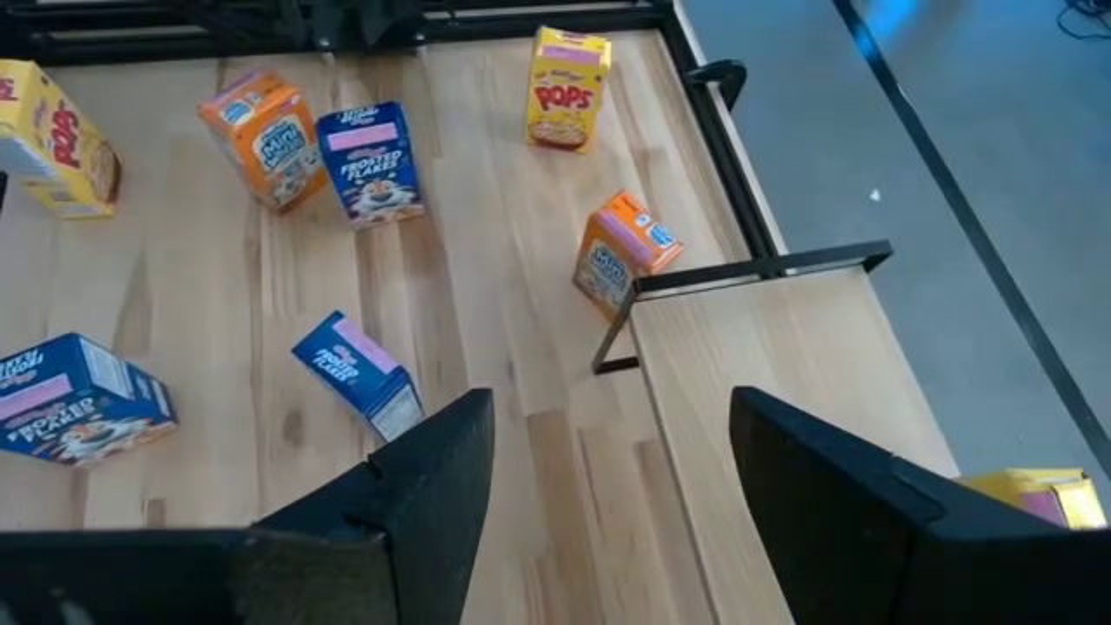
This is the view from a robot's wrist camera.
1. In the real world, how wide is the orange cereal box at x=256, y=115? Round it. Spell it out.
eight centimetres
2. In the real world, how wide is the yellow cereal box at x=568, y=52? Round it. Spell it out.
seven centimetres
3. Next: the yellow cereal box at x=568, y=52 or the blue box at x=337, y=353, which is closer to the camera?
the blue box
